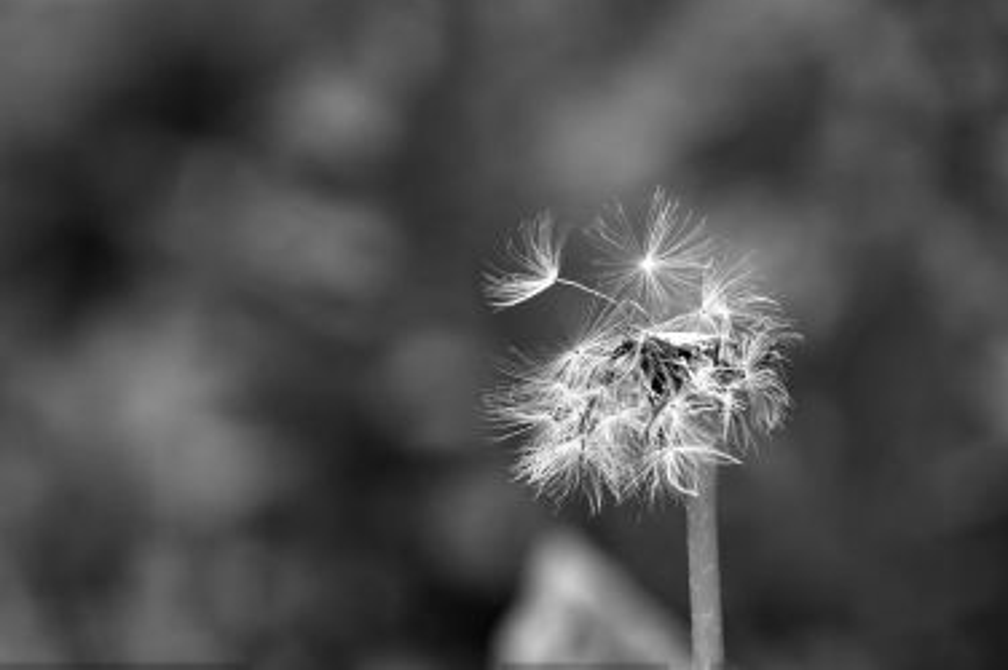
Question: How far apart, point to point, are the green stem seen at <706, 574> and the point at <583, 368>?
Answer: 4.0 cm

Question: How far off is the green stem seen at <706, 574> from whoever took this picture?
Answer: 35.4 cm

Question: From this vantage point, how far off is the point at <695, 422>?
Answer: 37.5 cm

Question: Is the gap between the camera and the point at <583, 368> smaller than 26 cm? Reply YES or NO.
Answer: NO

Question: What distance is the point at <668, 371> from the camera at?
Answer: 37.2 cm

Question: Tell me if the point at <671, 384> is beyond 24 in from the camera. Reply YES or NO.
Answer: NO

